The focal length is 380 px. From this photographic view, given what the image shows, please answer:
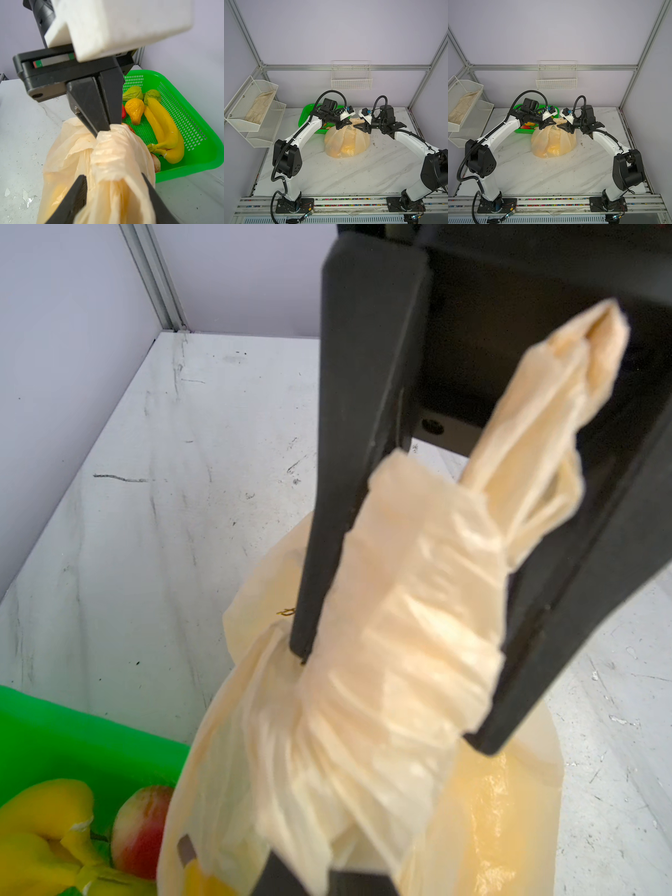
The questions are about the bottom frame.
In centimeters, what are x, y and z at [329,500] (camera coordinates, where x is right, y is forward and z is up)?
(-0.1, 7.3, 1.1)

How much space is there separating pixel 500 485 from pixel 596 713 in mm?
332

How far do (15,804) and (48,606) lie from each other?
0.600 ft

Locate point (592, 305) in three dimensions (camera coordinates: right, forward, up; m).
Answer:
(0.041, 0.060, 0.038)

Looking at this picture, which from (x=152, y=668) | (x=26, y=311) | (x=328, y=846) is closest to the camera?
(x=328, y=846)

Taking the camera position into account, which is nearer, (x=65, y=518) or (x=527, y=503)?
(x=527, y=503)

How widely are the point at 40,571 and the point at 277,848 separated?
1.476 feet

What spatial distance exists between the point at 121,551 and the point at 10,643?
4.93 inches

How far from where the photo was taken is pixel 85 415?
0.48m

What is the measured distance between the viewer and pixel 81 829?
234mm

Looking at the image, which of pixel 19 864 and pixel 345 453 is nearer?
pixel 345 453

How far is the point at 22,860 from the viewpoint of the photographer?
21.4cm

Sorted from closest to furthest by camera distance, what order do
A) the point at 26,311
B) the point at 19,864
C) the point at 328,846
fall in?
the point at 328,846, the point at 19,864, the point at 26,311

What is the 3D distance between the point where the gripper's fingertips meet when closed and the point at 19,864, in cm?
24.1

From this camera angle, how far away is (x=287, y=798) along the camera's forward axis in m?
0.06

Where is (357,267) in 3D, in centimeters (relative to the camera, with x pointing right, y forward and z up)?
(0.4, 6.5, 4.7)

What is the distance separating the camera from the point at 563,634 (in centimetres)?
6.7

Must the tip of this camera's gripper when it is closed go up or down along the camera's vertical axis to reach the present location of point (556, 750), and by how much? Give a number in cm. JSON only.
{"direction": "down", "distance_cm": 8.3}

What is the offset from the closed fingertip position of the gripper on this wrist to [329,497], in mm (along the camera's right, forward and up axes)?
(2, -21, 61)

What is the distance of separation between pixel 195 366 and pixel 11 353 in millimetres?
216

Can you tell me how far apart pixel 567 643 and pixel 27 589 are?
477mm

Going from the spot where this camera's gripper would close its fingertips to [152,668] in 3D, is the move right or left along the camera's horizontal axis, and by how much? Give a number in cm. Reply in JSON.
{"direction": "left", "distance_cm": 16.4}

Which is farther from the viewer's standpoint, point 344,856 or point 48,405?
point 48,405

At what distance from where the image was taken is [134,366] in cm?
56.2

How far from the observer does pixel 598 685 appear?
31.9 centimetres

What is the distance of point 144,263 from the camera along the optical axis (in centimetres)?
54.7

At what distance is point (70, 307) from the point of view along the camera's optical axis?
1.461 feet
